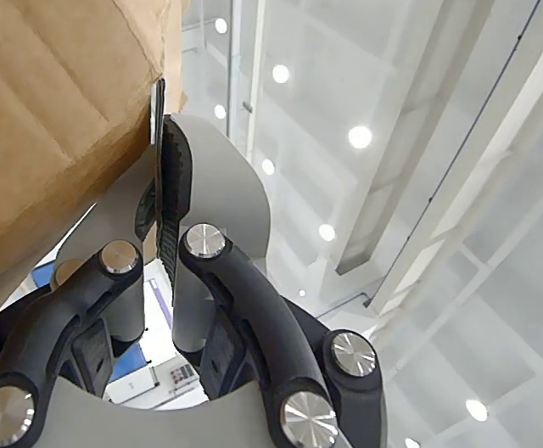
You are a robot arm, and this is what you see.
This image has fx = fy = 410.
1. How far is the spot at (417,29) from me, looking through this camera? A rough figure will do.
That's 2.78 m.
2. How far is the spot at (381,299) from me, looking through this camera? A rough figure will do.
That's 4.71 m.
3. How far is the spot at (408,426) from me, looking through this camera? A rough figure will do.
That's 5.85 m.
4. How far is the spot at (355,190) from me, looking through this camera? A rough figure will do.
That's 3.97 m.
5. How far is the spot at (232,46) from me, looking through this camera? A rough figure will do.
That's 3.69 m.
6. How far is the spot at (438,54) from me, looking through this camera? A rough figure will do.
That's 2.94 m.
